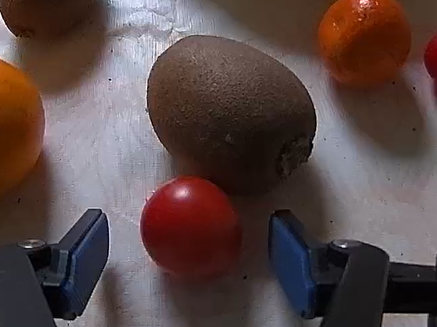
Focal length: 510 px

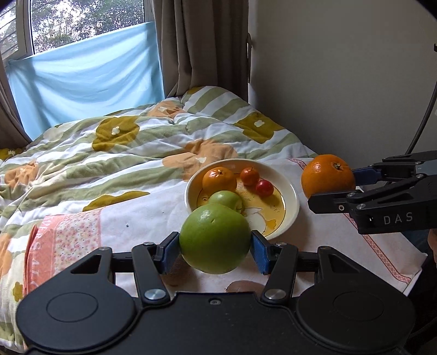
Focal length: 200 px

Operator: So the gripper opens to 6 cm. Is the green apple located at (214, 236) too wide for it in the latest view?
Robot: no
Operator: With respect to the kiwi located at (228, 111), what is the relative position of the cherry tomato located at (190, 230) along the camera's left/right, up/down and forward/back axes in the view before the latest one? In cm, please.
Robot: 1.2 to the left; 3.0 down; 2.9 back
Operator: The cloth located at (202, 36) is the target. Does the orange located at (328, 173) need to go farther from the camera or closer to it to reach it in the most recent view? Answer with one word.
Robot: farther
